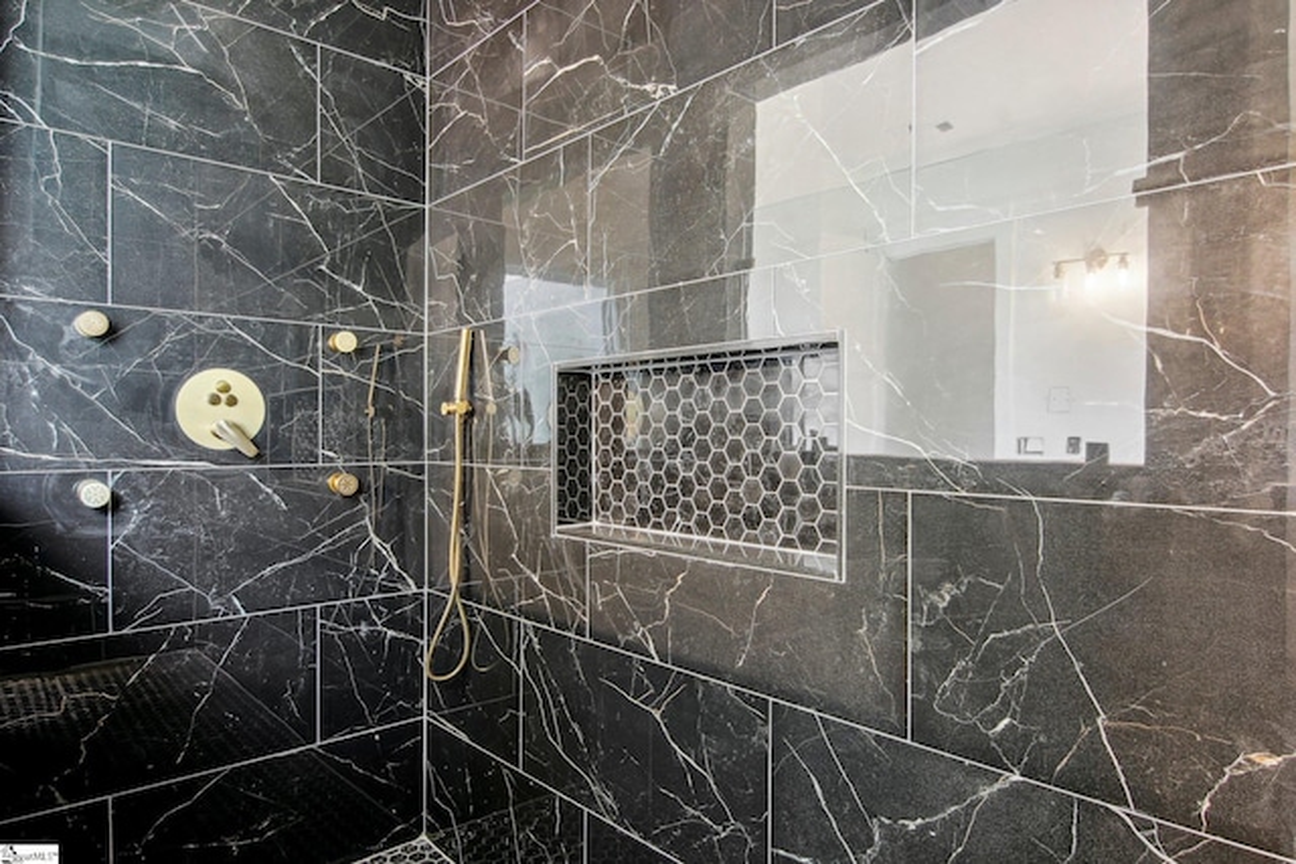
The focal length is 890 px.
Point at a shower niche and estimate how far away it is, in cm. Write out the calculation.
Location: (705, 454)
Edges: (553, 442), (841, 464)
Apparent size = sqrt((841 - 553)^2 + (464 - 442)^2) = 289 px
True size: about 47.5 cm
Distance from the camera = focal length * true size / apparent size = 890 * 47.5 / 289 = 146.3 cm
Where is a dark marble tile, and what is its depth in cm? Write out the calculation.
Location: (772, 620)
Edges: (590, 603), (906, 624)
Apparent size = sqrt((906 - 590)^2 + (624 - 603)^2) = 317 px
True size: about 45.5 cm
Distance from the camera = focal length * true size / apparent size = 890 * 45.5 / 317 = 127.7 cm
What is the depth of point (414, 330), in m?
2.05
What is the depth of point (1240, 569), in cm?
89.9
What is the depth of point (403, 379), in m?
2.02
